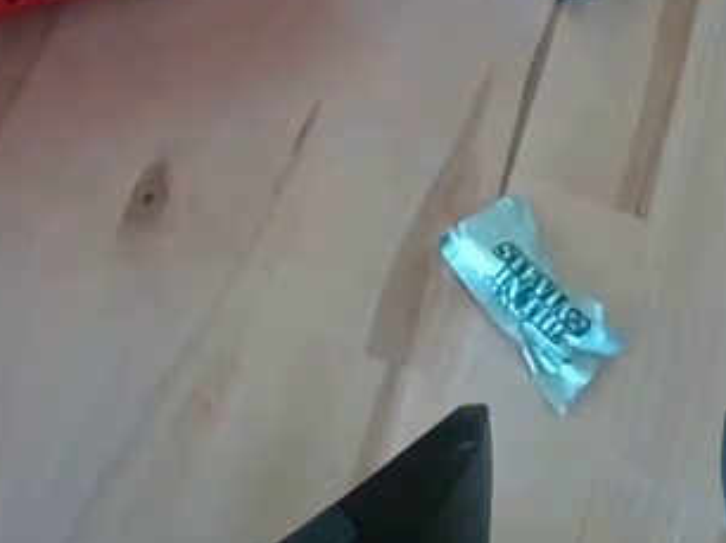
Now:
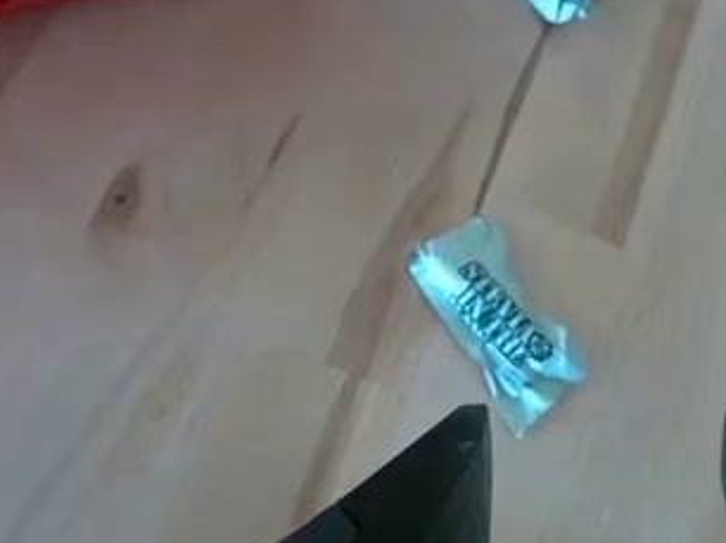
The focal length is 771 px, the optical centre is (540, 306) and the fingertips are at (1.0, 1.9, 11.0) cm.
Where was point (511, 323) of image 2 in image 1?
[548, 301]
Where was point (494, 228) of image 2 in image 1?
[523, 207]
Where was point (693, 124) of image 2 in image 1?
[708, 91]
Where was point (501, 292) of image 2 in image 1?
[537, 271]
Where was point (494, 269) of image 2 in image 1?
[527, 248]
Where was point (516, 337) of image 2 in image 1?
[554, 315]
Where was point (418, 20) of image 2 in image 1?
out of view
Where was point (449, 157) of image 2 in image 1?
[472, 137]
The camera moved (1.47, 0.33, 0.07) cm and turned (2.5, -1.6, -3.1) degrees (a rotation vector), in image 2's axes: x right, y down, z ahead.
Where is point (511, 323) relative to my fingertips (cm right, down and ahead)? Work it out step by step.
Same point in image 1: (548, 301)
Lens distortion: small
Without the rotation = (548, 301) rotated by (-2.5, 1.6, 3.1) degrees = (569, 336)
Disparity in x = 569 - 511 = 58 px
Pixels from centre = 569 - 540 = 29 px
Depth = (focal length * move right - pixels from centre * move ahead) / disparity = (771 * 1.47 - 29 * 0.07) / 58 = (1133.37 - 2.03) / 58 = 1131.34 / 58 = 19.5 cm
Right of the camera = (x - centre x) * depth / focal length = (511 - 540) * 19.5 / 771 = -0.7 cm
Down from the camera = (y - centre y) * depth / focal length = (323 - 306) * 19.5 / 771 = 0.4 cm
Offset = (right, down, depth) - fingertips = (-0.7, 0.4, 19.5) - (1.0, 1.9, 11.0) = (-1.7, -1.5, 8.5) cm
Is that point where the fingertips would close? no
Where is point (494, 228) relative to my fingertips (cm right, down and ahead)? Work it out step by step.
Same point in image 1: (523, 207)
Lens distortion: small
Without the rotation = (523, 207) rotated by (-2.5, 1.6, 3.1) degrees = (549, 241)
Disparity in x = 549 - 494 = 55 px
Pixels from centre = 549 - 540 = 9 px
Depth = (focal length * move right - pixels from centre * move ahead) / disparity = (771 * 1.47 - 9 * 0.07) / 55 = (1133.37 - 0.63) / 55 = 1132.74 / 55 = 20.6 cm
Right of the camera = (x - centre x) * depth / focal length = (494 - 540) * 20.6 / 771 = -1.2 cm
Down from the camera = (y - centre y) * depth / focal length = (228 - 306) * 20.6 / 771 = -2.1 cm
Offset = (right, down, depth) - fingertips = (-1.2, -2.1, 20.6) - (1.0, 1.9, 11.0) = (-2.2, -4.0, 9.6) cm
Is that point where the fingertips would close? no
